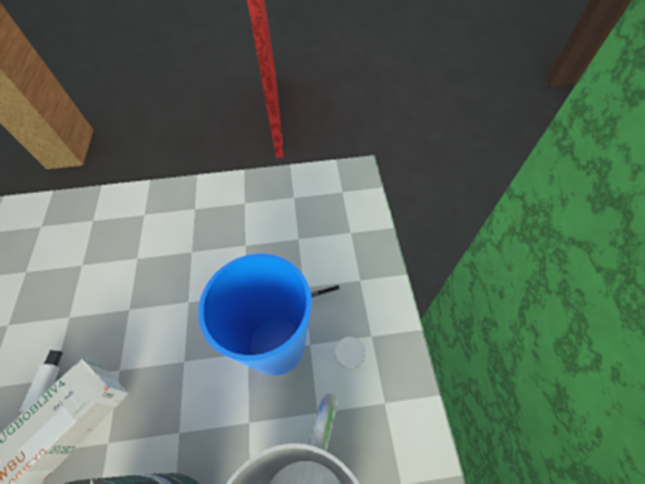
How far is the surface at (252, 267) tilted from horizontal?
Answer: 84 deg
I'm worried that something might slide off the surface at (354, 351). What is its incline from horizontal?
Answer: 0 deg
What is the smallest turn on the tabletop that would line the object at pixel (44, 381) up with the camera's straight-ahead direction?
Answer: 6 deg
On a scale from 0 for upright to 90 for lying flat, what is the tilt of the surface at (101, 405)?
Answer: 1 deg
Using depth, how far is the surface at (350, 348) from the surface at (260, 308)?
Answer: 8.3 centimetres
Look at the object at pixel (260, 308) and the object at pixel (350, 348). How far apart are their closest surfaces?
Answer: 2.5 centimetres
